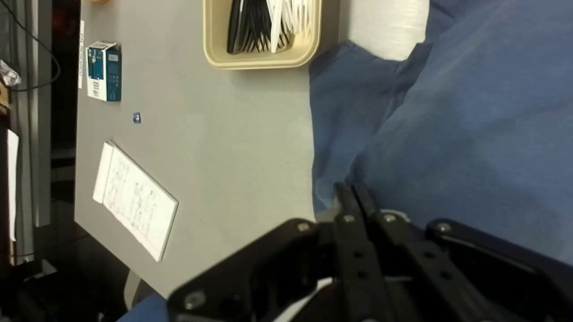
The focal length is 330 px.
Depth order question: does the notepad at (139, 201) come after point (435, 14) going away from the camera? yep
